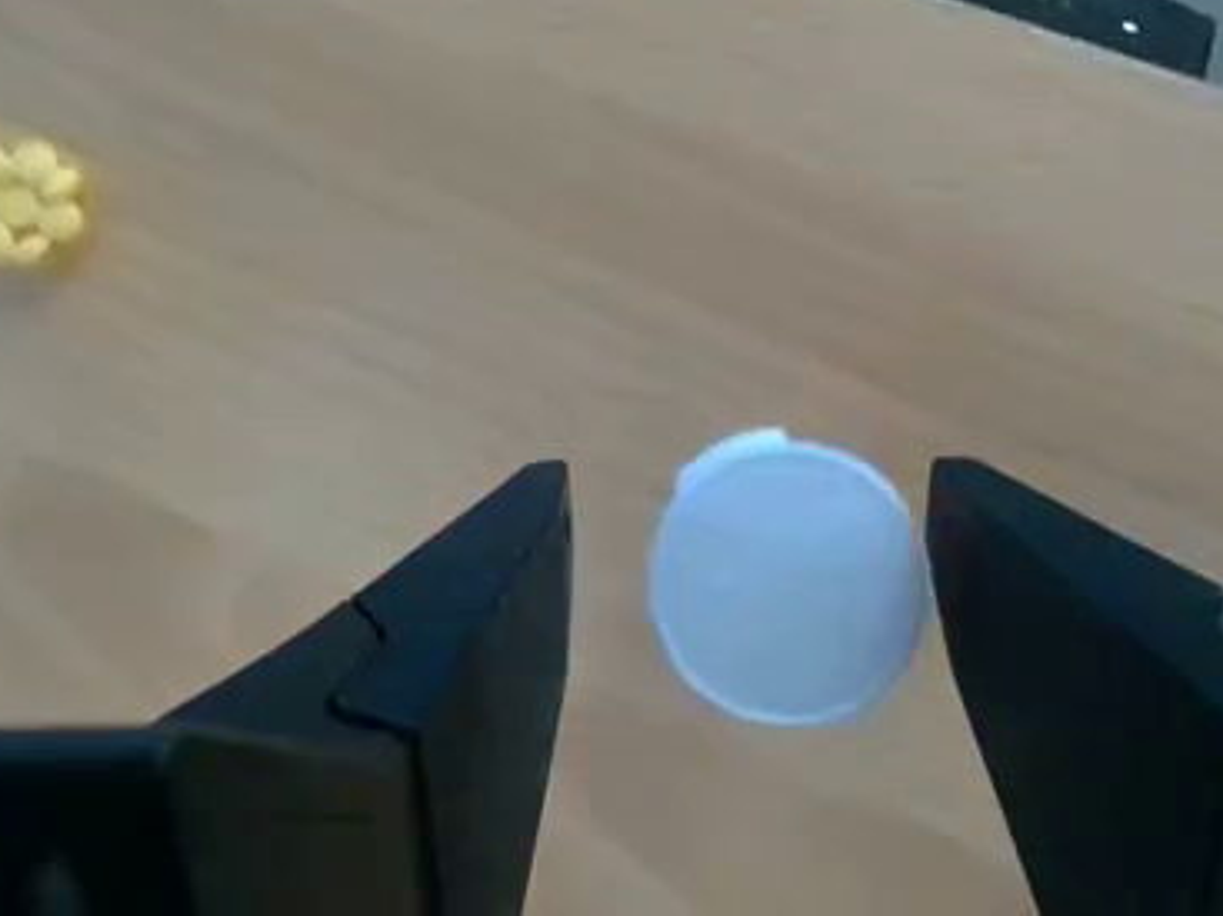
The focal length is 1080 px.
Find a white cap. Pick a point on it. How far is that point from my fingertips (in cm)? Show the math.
Where the fingertips would meet: at (771, 502), depth ≈ 10.9 cm
White cap: at (788, 554), depth ≈ 9.8 cm
Forward = object depth - fingertip depth = 9.8 - 10.9 = -1.1 cm
Right of the fingertips ≈ 0.0 cm
Down from the fingertips ≈ 0.3 cm
Distance = √(forward² + right² + down²) = √((-1.1)² + 0.0² + 0.3²) = 1.1 cm
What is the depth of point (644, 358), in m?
0.164
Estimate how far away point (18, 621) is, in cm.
17.2
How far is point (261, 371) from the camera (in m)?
0.170
